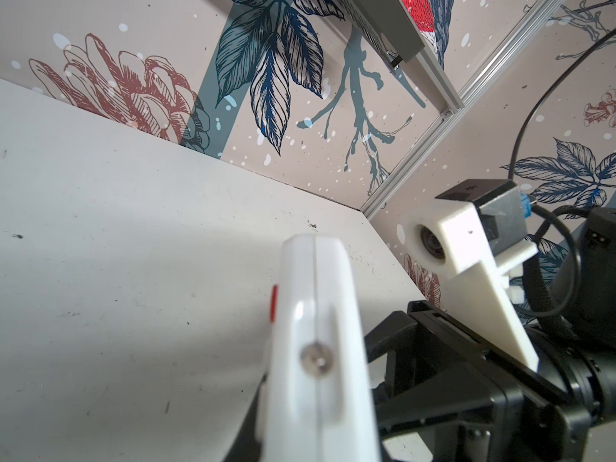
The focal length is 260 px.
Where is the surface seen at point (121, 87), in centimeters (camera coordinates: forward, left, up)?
(42.7, 31.3, 22.5)

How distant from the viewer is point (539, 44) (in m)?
0.665

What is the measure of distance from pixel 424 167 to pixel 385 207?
0.567 ft

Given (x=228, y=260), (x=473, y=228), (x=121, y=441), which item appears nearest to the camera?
(x=473, y=228)

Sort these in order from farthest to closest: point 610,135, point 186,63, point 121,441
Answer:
1. point 610,135
2. point 186,63
3. point 121,441

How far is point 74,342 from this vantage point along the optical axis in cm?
20.2

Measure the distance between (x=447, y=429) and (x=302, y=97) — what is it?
59.9 centimetres

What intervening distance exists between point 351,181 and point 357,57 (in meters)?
0.342

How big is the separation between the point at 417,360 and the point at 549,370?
6.6 cm

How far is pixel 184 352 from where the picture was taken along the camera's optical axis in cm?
24.7

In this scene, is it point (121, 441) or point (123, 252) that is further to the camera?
point (123, 252)

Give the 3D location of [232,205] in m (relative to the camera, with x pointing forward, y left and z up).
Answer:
(0.462, 0.135, 0.044)

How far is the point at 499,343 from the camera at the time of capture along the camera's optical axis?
0.458ft

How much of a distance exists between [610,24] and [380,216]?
0.668m

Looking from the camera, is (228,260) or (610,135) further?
(610,135)

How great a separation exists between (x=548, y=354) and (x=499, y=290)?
6.8 centimetres

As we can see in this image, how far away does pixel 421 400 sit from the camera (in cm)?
11.8

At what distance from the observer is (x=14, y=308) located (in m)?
0.194

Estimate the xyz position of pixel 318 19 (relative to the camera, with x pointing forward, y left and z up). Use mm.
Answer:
(496, -20, 385)

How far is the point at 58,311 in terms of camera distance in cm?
20.9

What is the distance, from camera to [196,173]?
18.09 inches

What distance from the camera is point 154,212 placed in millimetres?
339

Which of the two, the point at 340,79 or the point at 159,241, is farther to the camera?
the point at 340,79
